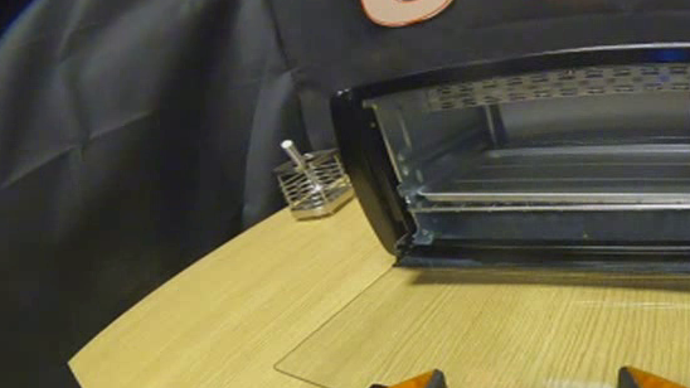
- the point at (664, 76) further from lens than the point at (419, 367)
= no
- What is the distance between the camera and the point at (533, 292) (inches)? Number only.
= 11.1
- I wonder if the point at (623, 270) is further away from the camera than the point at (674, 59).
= yes
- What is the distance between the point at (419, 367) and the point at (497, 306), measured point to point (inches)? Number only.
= 3.3
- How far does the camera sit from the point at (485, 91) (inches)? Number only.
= 10.7
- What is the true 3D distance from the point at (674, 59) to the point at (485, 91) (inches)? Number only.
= 5.2
